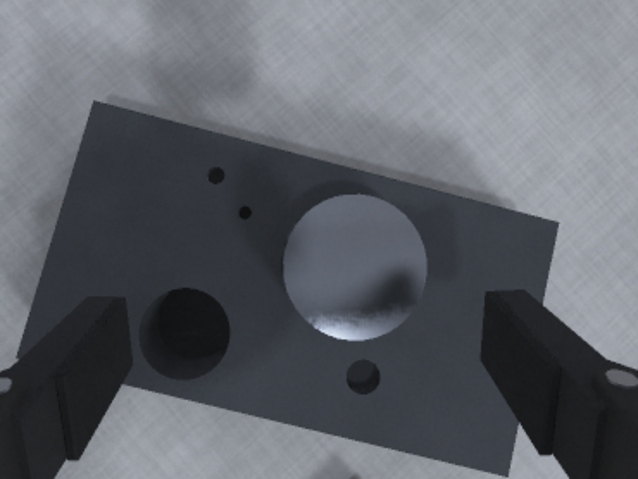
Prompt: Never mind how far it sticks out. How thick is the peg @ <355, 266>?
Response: 0.05 m

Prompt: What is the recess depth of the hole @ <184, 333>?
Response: 0.03 m

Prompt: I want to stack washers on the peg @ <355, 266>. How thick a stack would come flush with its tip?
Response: 0.02 m

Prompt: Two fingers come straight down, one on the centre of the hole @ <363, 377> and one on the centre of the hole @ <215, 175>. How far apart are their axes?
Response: 0.09 m

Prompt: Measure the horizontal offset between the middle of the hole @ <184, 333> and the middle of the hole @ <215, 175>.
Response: 0.06 m

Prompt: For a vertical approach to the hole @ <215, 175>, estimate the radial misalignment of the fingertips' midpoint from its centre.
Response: 0.05 m

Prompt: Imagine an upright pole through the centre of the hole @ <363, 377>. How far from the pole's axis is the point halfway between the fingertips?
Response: 0.04 m

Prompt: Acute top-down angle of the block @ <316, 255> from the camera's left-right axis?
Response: 14 deg

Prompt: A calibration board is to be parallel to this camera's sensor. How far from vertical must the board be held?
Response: 84 deg

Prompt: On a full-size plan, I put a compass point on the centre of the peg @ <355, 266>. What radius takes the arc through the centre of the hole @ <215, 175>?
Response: 0.06 m

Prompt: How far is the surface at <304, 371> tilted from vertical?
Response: 90 deg

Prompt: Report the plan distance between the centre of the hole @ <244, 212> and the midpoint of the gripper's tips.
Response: 0.04 m

